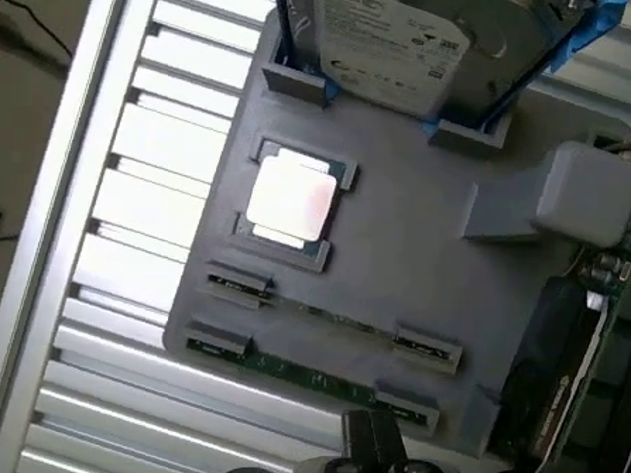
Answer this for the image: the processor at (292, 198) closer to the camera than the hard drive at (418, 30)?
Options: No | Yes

No

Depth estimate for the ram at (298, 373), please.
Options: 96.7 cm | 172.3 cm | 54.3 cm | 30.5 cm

30.5 cm

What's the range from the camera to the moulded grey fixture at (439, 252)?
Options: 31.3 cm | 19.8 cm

31.3 cm

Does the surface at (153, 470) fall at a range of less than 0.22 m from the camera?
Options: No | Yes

No

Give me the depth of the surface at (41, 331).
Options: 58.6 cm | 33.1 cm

33.1 cm

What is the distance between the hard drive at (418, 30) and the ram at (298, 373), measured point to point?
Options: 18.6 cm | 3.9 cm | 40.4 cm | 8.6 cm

18.6 cm

